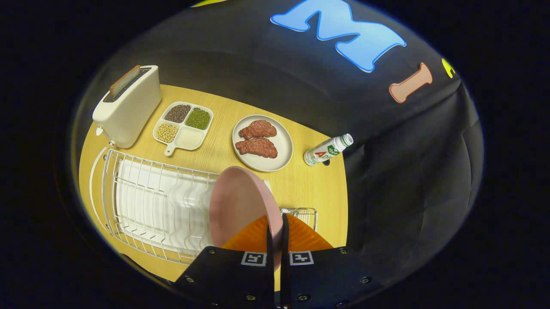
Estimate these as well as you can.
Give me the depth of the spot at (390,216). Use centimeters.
54.6 cm
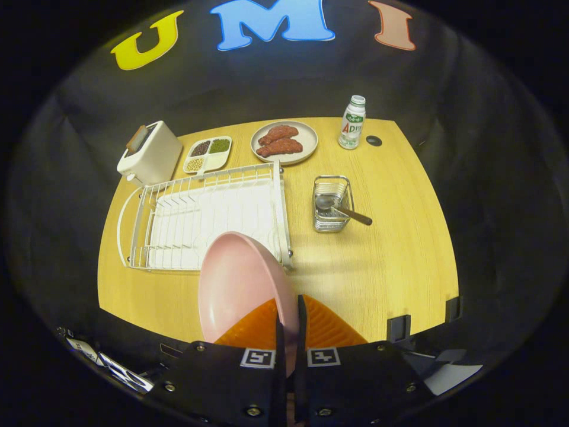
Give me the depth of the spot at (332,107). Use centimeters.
58.1 cm
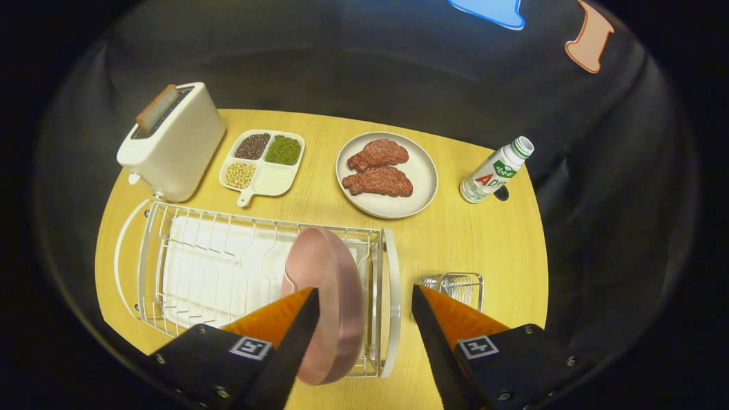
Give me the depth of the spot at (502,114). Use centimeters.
43.7 cm
